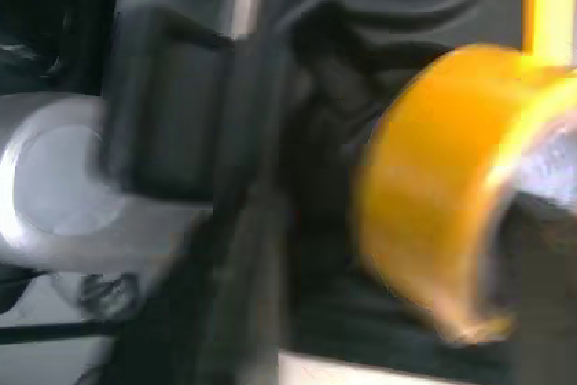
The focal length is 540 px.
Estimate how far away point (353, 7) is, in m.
0.10
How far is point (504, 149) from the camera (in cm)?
7.3
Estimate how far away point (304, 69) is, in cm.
10.5
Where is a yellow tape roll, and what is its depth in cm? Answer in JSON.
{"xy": [489, 124], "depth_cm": 7.6}
